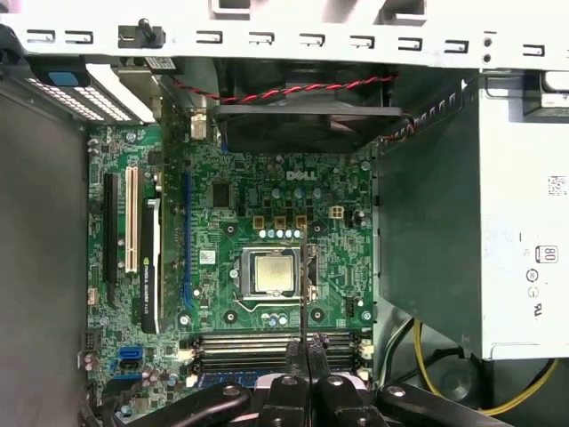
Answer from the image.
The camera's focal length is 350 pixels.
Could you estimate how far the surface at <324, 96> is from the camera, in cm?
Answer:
16.5 centimetres.
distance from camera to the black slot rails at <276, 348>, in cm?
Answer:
30.2 centimetres.
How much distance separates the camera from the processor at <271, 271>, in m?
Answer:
0.301 metres.
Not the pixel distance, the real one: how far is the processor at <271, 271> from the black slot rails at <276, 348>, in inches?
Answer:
2.6 inches.
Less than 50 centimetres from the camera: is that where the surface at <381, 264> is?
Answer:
Yes.
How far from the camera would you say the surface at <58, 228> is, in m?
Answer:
0.258 metres.
